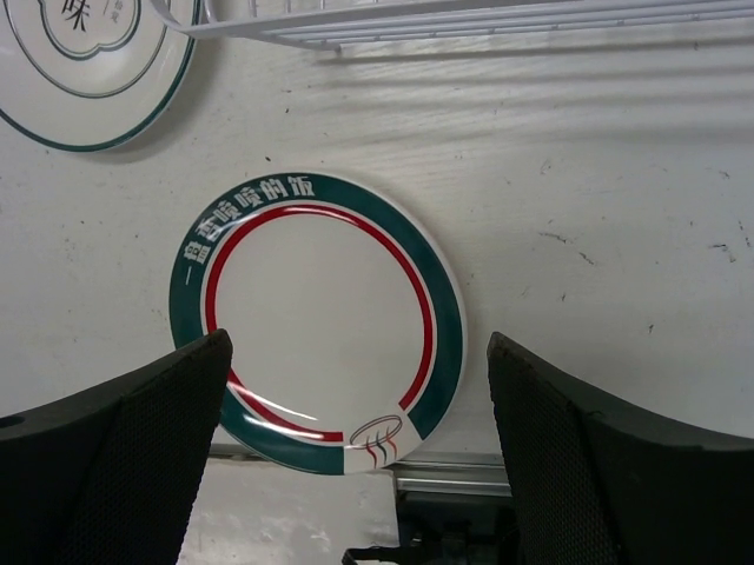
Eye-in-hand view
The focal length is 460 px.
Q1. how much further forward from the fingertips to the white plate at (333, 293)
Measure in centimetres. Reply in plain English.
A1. To be level with the white plate at (333, 293), the gripper must still advance 11.0 centimetres.

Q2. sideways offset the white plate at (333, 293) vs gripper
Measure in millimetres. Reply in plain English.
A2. The TCP must translate sideways to align with the white plate at (333, 293), by 23 millimetres left.

